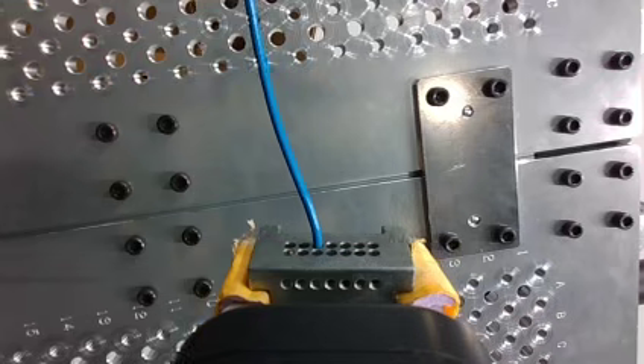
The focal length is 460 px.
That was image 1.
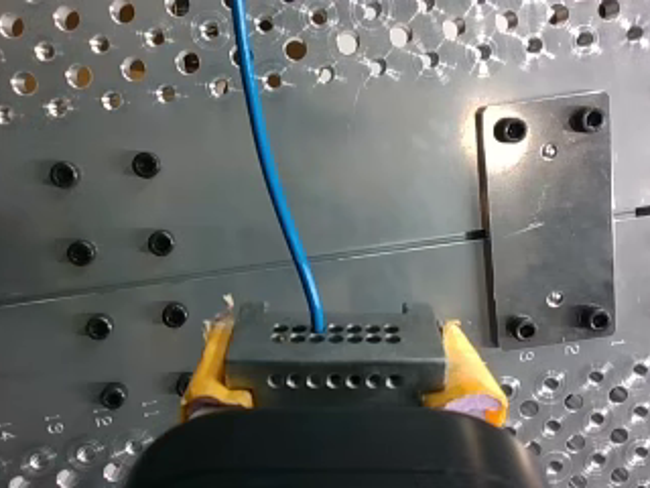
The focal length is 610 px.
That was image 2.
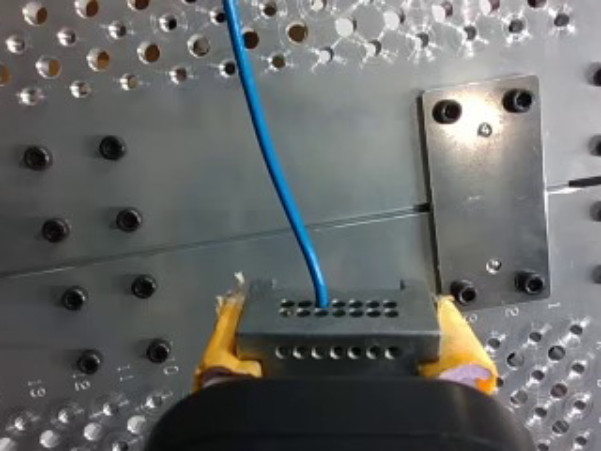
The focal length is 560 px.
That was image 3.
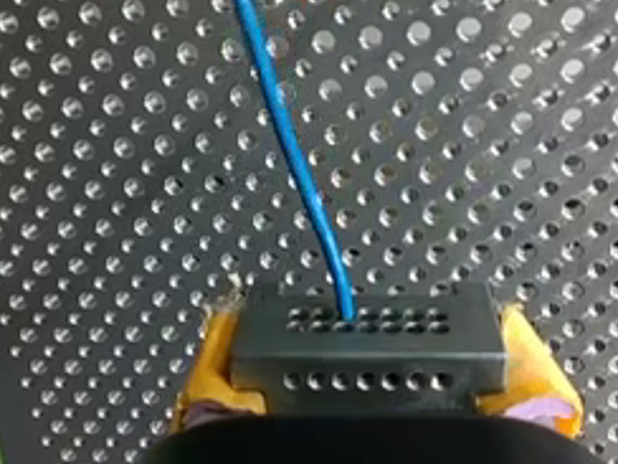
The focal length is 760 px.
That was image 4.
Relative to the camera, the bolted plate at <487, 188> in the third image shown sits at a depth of two hundred forty-five millimetres.
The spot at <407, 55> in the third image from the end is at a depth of two hundred thirty-four millimetres.
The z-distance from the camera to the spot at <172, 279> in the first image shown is two hundred fifty-three millimetres.
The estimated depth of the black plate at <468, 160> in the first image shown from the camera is two hundred forty-eight millimetres.
